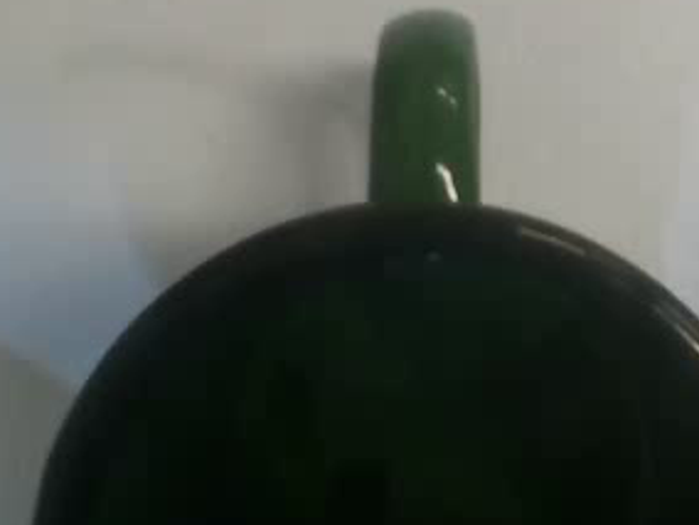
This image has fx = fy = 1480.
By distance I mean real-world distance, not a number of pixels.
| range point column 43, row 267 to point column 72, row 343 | 14 mm |
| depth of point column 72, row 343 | 254 mm |
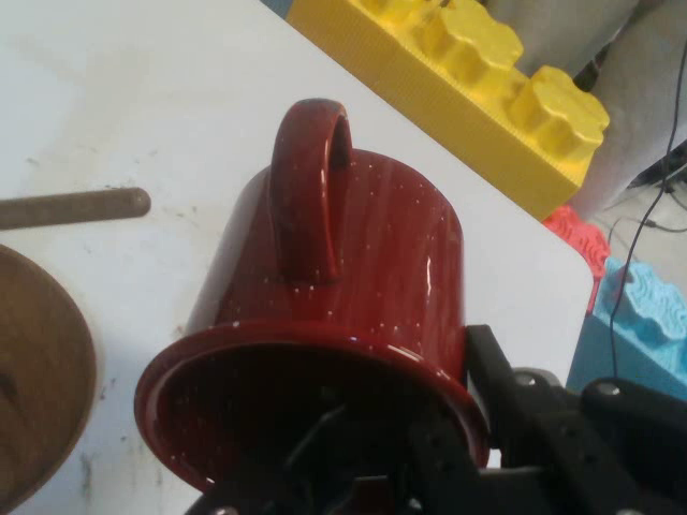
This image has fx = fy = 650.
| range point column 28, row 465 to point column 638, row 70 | 884 mm |
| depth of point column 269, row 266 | 152 mm |
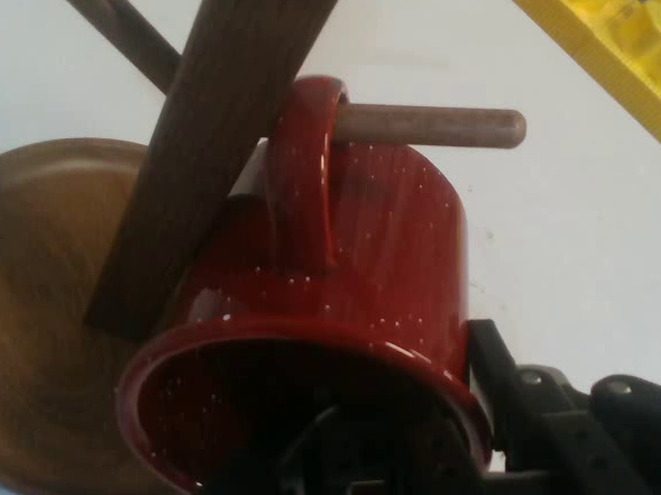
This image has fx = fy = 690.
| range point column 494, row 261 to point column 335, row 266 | 257 mm |
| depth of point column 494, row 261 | 389 mm |
